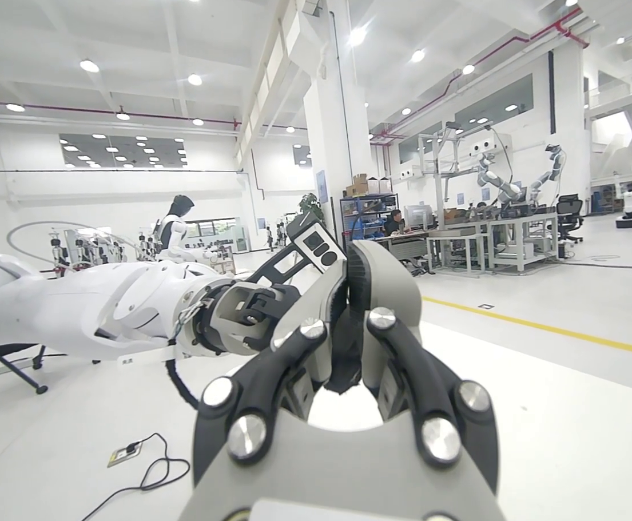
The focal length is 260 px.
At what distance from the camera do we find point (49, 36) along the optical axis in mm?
5020

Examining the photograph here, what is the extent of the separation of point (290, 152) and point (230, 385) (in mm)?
8277

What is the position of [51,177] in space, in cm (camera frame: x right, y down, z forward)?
(-602.6, -193.1, 669.6)

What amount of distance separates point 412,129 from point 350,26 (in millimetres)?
3666

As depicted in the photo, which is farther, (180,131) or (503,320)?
(180,131)

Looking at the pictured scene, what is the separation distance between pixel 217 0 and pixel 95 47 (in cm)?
262.5

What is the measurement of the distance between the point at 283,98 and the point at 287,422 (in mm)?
7647

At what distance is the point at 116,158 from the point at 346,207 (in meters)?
6.373

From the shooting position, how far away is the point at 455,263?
3977 mm

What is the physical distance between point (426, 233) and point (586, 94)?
532.2 cm

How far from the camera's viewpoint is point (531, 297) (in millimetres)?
2416

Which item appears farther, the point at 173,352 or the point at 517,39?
the point at 517,39

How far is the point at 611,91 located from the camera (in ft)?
15.924

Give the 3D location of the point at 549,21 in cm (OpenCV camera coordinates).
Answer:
(453.7, -463.2, 433.3)

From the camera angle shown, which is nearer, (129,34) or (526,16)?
(526,16)

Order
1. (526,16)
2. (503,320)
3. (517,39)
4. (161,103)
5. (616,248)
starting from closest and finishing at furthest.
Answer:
(503,320), (616,248), (526,16), (517,39), (161,103)

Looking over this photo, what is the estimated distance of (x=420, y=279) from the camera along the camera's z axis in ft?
12.051

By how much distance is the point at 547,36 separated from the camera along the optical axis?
4685 millimetres

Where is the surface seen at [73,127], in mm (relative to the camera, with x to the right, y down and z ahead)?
(-5795, -3234, 6942)

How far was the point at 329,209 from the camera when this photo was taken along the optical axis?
5017 mm

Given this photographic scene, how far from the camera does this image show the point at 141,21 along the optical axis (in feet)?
16.332

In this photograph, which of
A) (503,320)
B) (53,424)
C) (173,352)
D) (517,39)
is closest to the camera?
(173,352)

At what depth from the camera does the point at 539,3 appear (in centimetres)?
396.8
